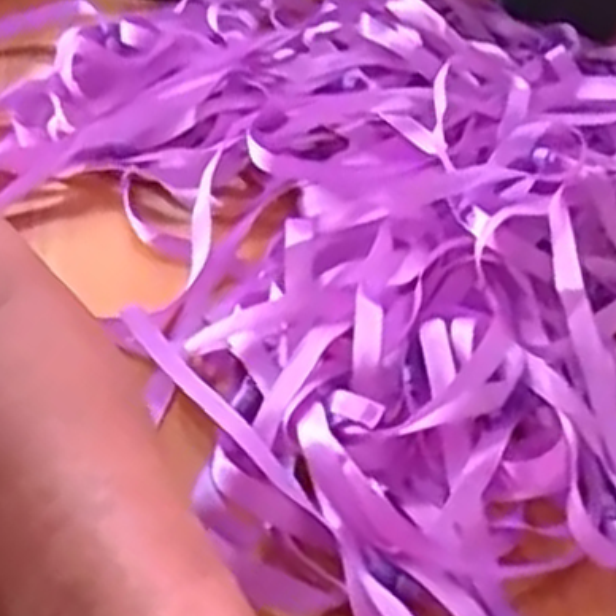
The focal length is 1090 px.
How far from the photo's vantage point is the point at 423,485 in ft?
1.21

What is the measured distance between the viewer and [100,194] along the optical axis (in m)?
0.49

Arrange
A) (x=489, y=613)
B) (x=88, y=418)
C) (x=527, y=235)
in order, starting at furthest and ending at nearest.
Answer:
(x=527, y=235) > (x=489, y=613) > (x=88, y=418)

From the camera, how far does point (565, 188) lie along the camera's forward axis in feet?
1.45

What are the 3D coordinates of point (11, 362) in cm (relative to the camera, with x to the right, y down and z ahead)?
(-8.2, 1.5, 30.6)

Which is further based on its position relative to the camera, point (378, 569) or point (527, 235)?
point (527, 235)

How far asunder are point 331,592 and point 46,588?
0.10 metres

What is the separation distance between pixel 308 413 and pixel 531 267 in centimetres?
11.0

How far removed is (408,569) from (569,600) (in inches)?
2.26

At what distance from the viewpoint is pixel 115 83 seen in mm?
516

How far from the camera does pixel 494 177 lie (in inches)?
17.12

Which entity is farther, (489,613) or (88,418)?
(489,613)

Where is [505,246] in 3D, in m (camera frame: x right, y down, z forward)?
(0.077, -0.024, 0.420)

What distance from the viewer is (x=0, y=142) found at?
508 millimetres

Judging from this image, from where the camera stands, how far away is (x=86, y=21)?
54.5 cm

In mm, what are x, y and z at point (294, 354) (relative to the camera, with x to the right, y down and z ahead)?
(-5, 17, 394)

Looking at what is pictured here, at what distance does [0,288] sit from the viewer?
0.33 metres

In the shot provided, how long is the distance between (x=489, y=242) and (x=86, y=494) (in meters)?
0.21

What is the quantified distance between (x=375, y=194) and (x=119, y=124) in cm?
12.8

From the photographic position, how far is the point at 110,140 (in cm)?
48.8

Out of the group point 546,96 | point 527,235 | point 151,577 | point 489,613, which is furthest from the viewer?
point 546,96

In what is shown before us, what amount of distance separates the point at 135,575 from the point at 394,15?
1.123 feet

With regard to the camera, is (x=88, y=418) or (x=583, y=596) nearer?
(x=88, y=418)
